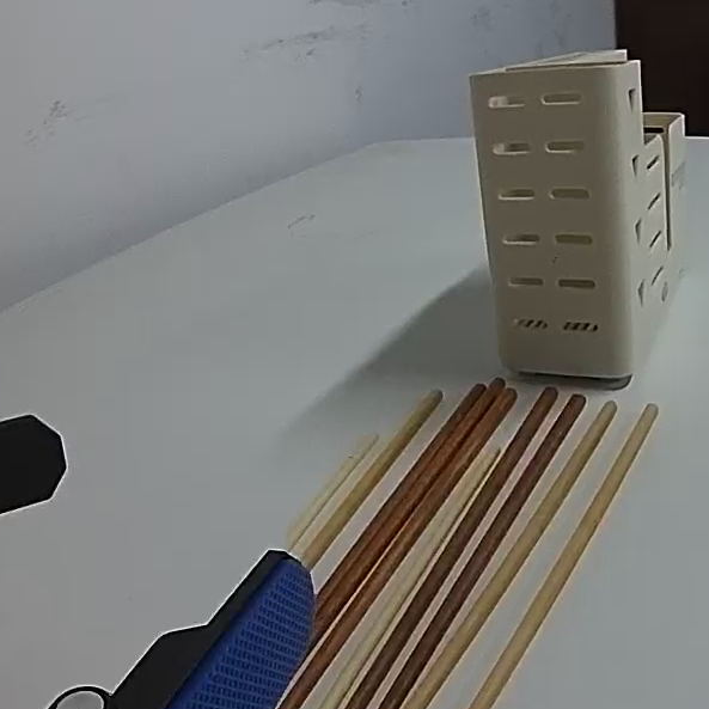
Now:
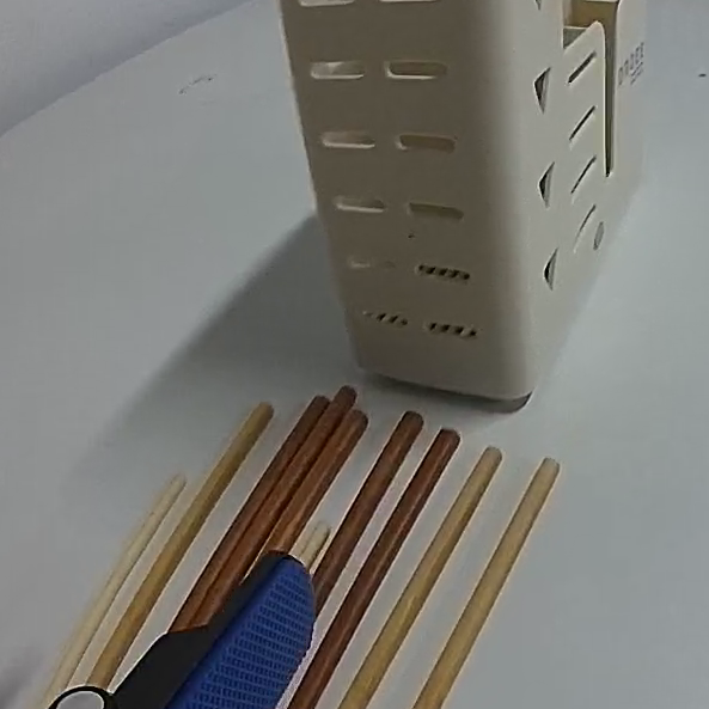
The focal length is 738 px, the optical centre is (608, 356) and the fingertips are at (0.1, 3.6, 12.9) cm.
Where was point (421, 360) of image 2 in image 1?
[555, 353]
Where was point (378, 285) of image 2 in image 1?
[528, 297]
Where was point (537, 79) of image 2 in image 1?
[633, 159]
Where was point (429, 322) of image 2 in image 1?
[564, 323]
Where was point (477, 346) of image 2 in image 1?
[598, 336]
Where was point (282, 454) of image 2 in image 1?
[453, 419]
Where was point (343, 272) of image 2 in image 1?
[502, 290]
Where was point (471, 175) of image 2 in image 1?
[598, 213]
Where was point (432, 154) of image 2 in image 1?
[573, 200]
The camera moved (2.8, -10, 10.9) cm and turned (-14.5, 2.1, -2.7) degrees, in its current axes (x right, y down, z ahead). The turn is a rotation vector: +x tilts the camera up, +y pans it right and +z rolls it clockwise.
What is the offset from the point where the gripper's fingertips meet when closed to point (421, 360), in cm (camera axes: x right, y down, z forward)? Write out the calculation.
Match in image 1: (555, 353)
Lens distortion: small
Corrected for the turn = (555, 353) rotated by (14.5, -2.1, 2.7) degrees = (530, 158)
Disparity in y = 158 - 360 = -202 px
Pixels from centre = 158 - 356 = -198 px
Depth = (focal length * move down - pixels from centre * move ahead) / disparity = (738 * (-10) - (-198) * 10.9) / (-202) = (-7380 - (-2158.2)) / (-202) = -5221.8 / (-202) = 25.9 cm
Right of the camera ~ -6.7 cm
Down from the camera ~ 0.1 cm
Offset = (right, down, depth) - fingertips = (-6.7, 0.1, 25.9) - (0.1, 3.6, 12.9) = (-6.8, -3.5, 13.0) cm
Between the fingers? no
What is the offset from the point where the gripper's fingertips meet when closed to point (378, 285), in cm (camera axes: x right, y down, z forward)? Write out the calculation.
Match in image 1: (528, 297)
Lens distortion: small
Corrected for the turn = (528, 297) rotated by (14.5, -2.1, 2.7) degrees = (503, 95)
Disparity in y = 95 - 285 = -190 px
Pixels from centre = 95 - 356 = -261 px
Depth = (focal length * move down - pixels from centre * move ahead) / disparity = (738 * (-10) - (-261) * 10.9) / (-190) = (-7380 - (-2844.9)) / (-190) = -4535.1 / (-190) = 23.9 cm
Right of the camera ~ -7.7 cm
Down from the camera ~ -2.4 cm
Offset = (right, down, depth) - fingertips = (-7.7, -2.4, 23.9) - (0.1, 3.6, 12.9) = (-7.8, -6.0, 11.0) cm
Between the fingers? no
